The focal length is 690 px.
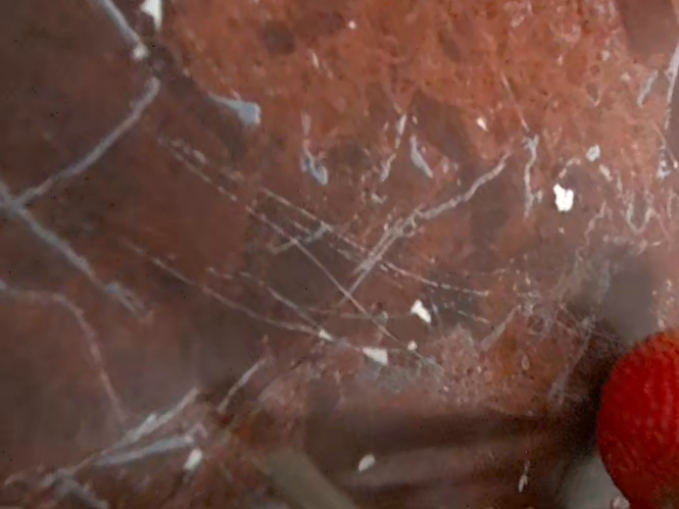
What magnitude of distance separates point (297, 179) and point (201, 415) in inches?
1.36

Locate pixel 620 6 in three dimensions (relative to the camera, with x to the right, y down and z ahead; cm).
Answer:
(6.0, -4.8, 14.3)

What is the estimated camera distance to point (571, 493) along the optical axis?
0.147 metres

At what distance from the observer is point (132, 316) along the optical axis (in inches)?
3.59

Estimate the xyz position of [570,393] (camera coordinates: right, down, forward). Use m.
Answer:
(0.051, 0.029, 0.144)

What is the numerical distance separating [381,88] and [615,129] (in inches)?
2.50

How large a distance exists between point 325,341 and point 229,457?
2.2cm

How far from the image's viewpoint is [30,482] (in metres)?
0.085

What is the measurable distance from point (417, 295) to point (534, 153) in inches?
1.49

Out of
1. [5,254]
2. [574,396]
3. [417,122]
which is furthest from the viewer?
[574,396]

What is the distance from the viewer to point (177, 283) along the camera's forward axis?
94 mm

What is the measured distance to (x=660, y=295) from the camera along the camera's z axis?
0.531 ft

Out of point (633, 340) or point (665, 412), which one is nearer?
point (665, 412)

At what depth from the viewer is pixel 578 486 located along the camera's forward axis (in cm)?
14.9

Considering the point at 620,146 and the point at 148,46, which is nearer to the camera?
the point at 148,46

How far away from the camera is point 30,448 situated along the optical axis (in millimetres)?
85

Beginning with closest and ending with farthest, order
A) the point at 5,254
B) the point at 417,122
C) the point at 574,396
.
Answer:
the point at 5,254, the point at 417,122, the point at 574,396

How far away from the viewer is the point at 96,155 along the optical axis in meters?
0.087

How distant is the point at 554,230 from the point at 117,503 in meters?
0.093

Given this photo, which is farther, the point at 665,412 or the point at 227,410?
the point at 665,412

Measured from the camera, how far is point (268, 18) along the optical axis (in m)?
0.099

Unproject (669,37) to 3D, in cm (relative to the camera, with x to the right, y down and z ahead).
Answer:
(7.6, -4.6, 15.5)

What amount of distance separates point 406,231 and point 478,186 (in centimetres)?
1.8
